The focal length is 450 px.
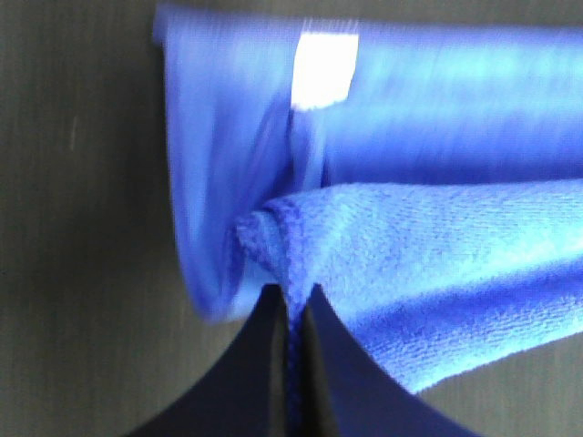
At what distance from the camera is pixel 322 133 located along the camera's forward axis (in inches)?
7.42

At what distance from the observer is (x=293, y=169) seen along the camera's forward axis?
18.4 centimetres

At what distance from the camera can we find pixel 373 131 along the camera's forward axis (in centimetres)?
19.7

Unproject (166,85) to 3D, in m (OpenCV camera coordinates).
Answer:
(-0.047, -0.043, 0.170)

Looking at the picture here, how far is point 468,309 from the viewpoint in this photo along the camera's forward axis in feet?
0.59

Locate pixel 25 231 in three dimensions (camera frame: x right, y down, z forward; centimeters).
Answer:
(-9.5, 1.2, 16.2)

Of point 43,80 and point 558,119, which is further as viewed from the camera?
point 558,119

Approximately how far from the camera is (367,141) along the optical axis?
197 mm

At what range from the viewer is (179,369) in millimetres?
189

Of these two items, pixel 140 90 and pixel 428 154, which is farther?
pixel 428 154

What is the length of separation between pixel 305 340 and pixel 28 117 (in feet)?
0.42

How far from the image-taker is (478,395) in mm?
250

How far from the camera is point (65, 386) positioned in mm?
174

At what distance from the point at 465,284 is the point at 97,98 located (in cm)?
15.7

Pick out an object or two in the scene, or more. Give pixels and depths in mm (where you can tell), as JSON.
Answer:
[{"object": "small white tag", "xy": [324, 71], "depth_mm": 188}, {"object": "towel", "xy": [437, 254]}]

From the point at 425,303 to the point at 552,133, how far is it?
0.385 feet

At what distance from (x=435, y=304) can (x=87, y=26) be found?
16.3 cm

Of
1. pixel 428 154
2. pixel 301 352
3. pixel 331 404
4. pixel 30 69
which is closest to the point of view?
pixel 331 404
